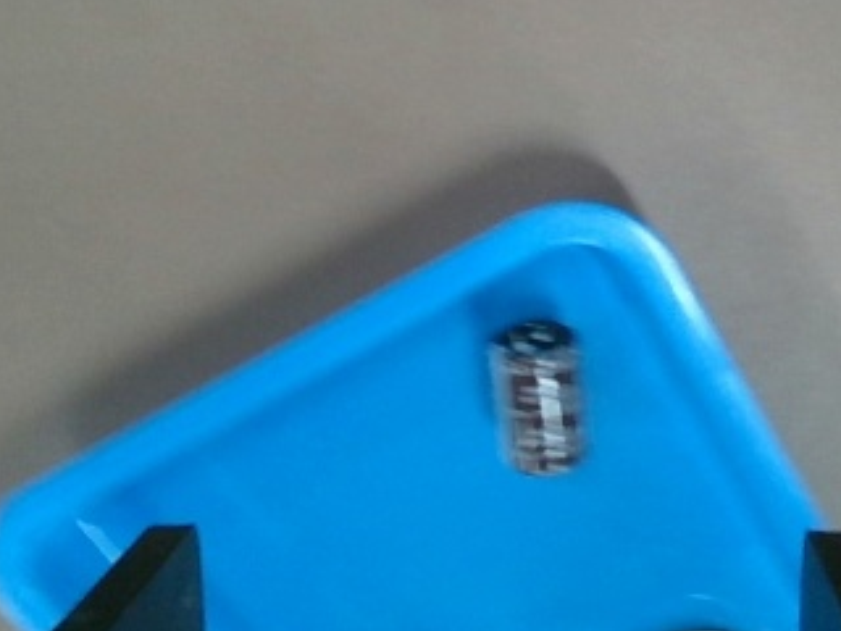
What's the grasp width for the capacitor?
29 millimeters
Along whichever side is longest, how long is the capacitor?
52 millimeters
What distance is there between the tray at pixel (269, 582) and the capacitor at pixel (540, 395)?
140 millimeters
